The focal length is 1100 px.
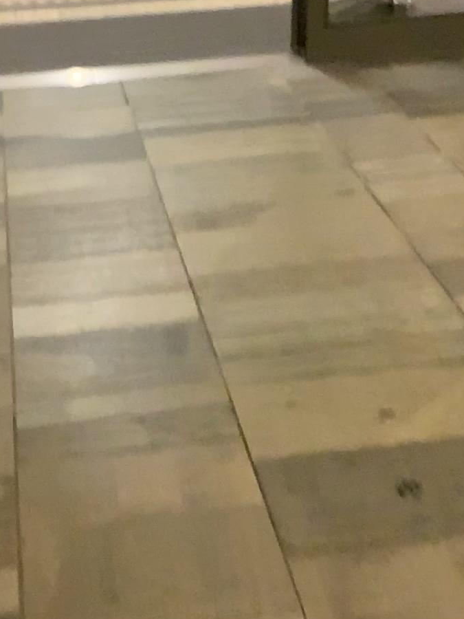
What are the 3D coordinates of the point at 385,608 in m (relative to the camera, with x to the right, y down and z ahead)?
(0.25, 0.48, 1.89)

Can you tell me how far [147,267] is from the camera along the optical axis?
2.90 meters

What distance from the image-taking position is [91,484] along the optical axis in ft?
7.04

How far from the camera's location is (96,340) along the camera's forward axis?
2.59 m

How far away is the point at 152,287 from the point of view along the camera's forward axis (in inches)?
110

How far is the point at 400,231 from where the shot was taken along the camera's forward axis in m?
3.06

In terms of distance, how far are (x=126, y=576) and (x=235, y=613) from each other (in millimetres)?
199

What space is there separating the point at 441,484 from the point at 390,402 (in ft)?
0.89

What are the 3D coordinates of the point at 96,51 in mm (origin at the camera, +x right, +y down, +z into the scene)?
(-551, -1052, 4407)

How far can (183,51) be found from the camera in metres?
4.41

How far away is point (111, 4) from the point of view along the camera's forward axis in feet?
15.8

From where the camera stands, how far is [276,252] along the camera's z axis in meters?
2.96

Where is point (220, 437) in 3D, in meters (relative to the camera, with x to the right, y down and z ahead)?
(-0.03, 0.26, 2.27)

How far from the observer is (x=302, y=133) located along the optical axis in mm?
3680
